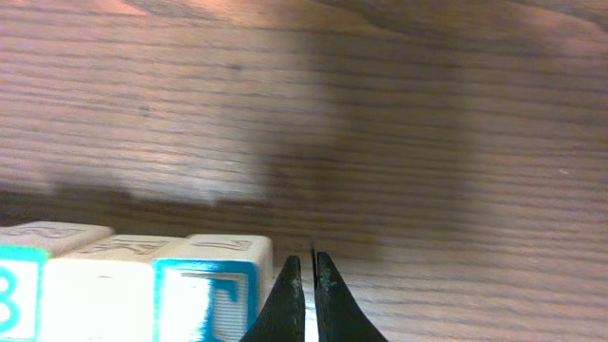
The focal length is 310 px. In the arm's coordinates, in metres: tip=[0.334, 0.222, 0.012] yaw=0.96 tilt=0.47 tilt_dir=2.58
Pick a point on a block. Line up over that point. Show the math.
Block: at (214, 272)
Going straight down, the gripper lands at: (302, 265)
Gap right in the picture ~ -0.023 m
Gap up in the picture ~ 0.006 m, ignoring height (the point only appears below the landing spot because of the viewpoint)
Picture right, in the arm's axes = (cos(yaw), sin(yaw)) = (cos(0.96), sin(0.96)) = (0.574, 0.819)
Picture up, in the arm's axes = (-sin(yaw), cos(yaw)) = (-0.819, 0.574)
Move = gap right * picture right + gap up * picture up = -0.023 * (0.574, 0.819) + 0.006 * (-0.819, 0.574) = (-0.018, -0.015) m
Goal = tip + move = (0.334, 0.222) + (-0.018, -0.015) = (0.316, 0.207) m
Length of the move = sqrt((-0.018)**2 + (-0.015)**2) = 0.023 m
Lined up before the move (within 0.02 m)? 0.023 >= 0.02, so no
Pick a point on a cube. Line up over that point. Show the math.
Cube: at (98, 300)
Going straight down, the gripper lands at: (302, 265)
Gap right in the picture ~ -0.057 m
Gap up in the picture ~ -0.003 m
Picture right, in the arm's axes = (cos(yaw), sin(yaw)) = (cos(0.96), sin(0.96)) = (0.574, 0.819)
Picture up, in the arm's axes = (-sin(yaw), cos(yaw)) = (-0.819, 0.574)
Move = gap right * picture right + gap up * picture up = -0.057 * (0.574, 0.819) + (-0.003) * (-0.819, 0.574) = (-0.030, -0.048) m
Goal = tip + move = (0.334, 0.222) + (-0.030, -0.048) = (0.304, 0.174) m
Length of the move = sqrt((-0.030)**2 + (-0.048)**2) = 0.057 m
Lined up before the move (within 0.02 m)? 0.057 >= 0.02, so no
